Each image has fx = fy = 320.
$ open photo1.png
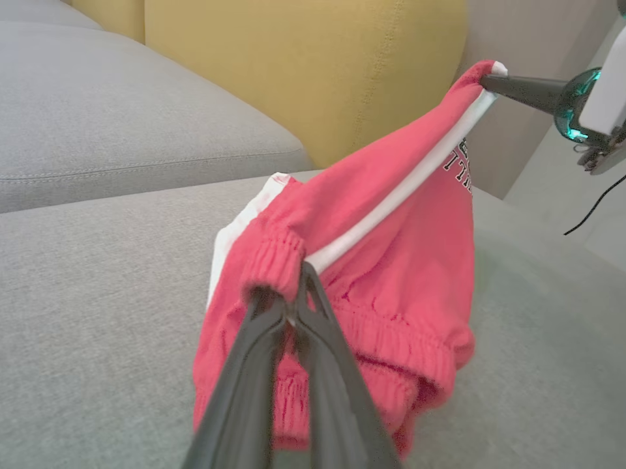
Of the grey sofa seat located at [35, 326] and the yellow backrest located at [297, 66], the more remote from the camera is the yellow backrest.
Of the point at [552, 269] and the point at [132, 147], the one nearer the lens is the point at [552, 269].
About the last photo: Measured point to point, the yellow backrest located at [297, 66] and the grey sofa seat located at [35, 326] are 67.9 centimeters apart.
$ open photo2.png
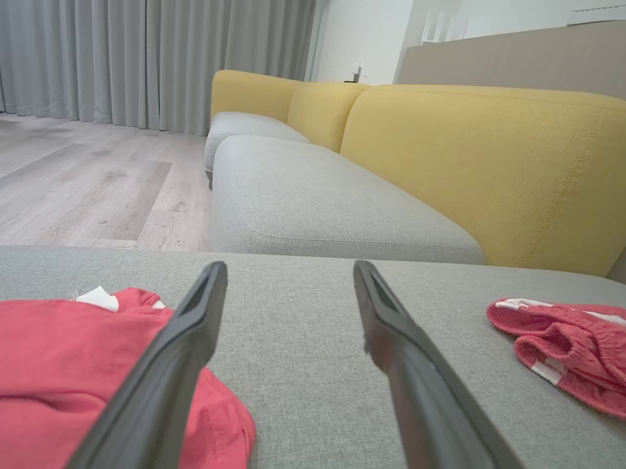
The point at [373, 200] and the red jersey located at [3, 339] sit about 69.1 centimeters from each other.
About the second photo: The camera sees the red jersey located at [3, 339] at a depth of 13.2 centimeters.
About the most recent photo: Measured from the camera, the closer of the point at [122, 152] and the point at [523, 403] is the point at [523, 403].
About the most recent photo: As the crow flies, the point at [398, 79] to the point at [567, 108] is 127.2 centimeters.
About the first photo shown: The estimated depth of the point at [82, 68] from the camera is 59.5 centimeters.
